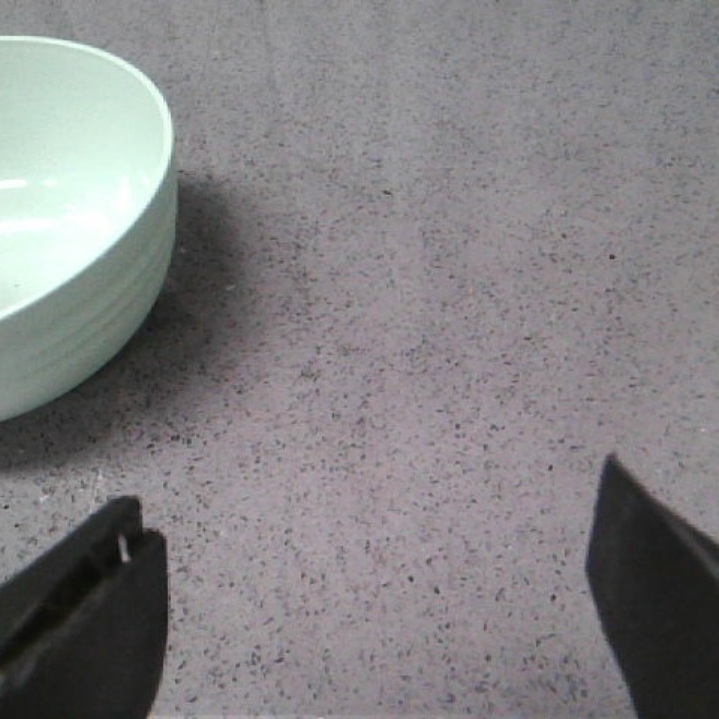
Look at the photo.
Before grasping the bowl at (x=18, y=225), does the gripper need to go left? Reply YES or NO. YES
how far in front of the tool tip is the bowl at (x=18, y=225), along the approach 28 centimetres
